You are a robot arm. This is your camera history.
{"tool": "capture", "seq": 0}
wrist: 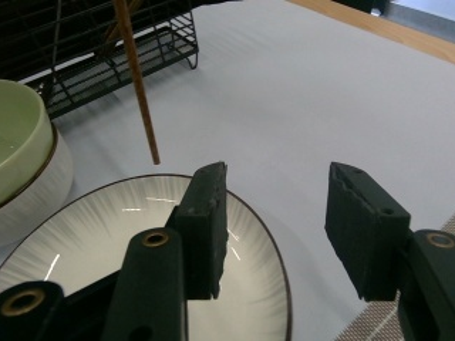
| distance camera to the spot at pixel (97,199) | 231 mm. |
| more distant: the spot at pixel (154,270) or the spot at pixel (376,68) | The spot at pixel (376,68). |
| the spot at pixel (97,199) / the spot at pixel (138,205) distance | 29 mm. |
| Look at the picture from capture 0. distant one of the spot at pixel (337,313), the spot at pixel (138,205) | The spot at pixel (138,205). |
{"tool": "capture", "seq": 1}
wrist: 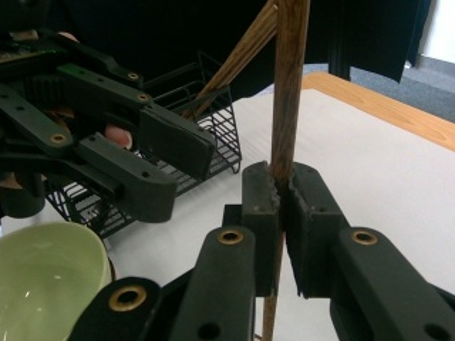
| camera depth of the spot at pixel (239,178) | 401 mm. |
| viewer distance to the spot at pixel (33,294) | 283 mm. |
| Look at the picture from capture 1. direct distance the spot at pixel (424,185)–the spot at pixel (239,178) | 218 mm. |
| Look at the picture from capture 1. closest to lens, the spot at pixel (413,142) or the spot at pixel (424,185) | The spot at pixel (424,185). |
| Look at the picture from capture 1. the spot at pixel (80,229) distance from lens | 269 mm. |
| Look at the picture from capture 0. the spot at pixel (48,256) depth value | 217 mm. |
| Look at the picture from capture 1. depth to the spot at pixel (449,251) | 272 mm. |
